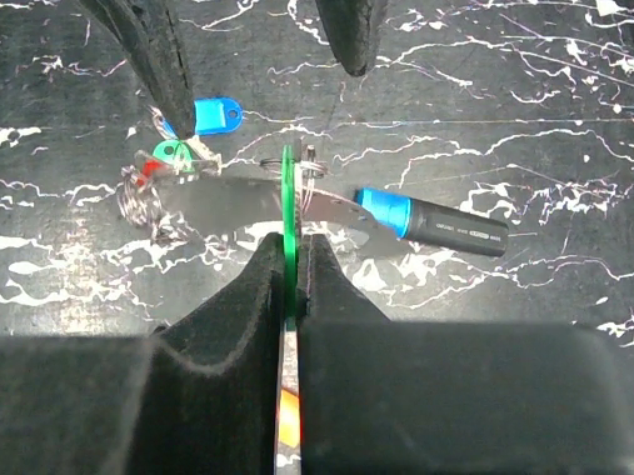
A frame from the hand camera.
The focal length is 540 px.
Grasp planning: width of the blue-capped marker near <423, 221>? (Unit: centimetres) 2.6 cm
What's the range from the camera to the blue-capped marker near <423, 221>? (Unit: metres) 0.345 m
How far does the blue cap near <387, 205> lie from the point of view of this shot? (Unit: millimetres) 342 mm
